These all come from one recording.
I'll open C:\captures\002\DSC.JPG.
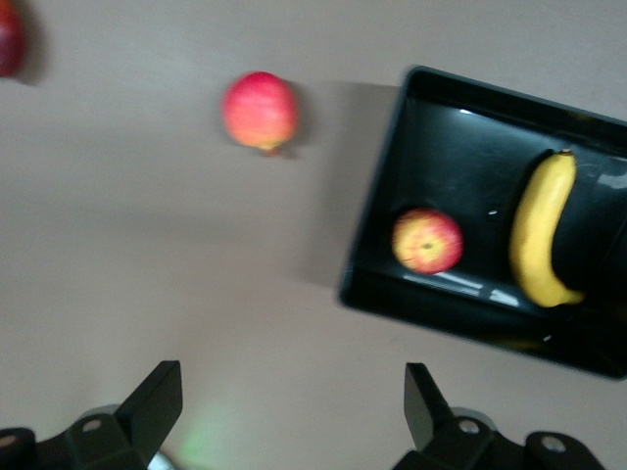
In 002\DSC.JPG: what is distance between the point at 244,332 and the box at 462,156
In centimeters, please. 36.8
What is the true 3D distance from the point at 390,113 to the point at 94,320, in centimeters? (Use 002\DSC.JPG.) 50.5
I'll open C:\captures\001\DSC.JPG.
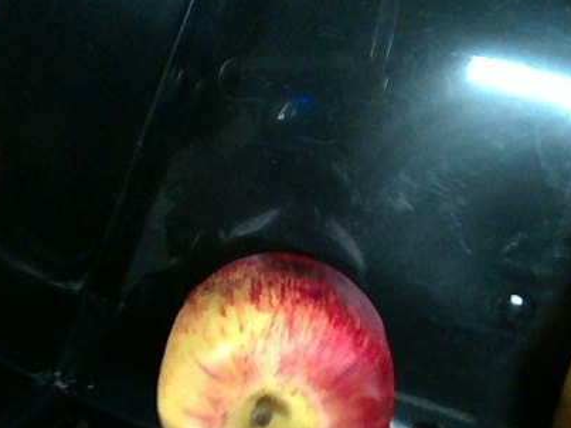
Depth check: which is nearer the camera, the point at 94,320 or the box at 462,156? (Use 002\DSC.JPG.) box at 462,156
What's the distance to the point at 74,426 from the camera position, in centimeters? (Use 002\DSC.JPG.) 10.4
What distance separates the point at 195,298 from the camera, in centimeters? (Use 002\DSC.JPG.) 52.8
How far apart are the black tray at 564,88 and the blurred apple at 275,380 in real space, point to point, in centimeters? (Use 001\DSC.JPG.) 13.6
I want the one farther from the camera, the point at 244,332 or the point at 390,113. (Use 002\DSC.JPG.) point at 244,332
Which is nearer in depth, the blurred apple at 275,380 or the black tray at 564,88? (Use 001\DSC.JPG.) blurred apple
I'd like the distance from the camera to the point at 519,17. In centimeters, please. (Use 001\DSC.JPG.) 18.1
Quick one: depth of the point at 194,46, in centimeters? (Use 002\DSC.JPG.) 42.7
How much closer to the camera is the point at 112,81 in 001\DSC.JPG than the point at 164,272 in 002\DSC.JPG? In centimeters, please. 36.6
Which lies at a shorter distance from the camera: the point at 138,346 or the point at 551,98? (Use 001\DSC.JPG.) point at 551,98
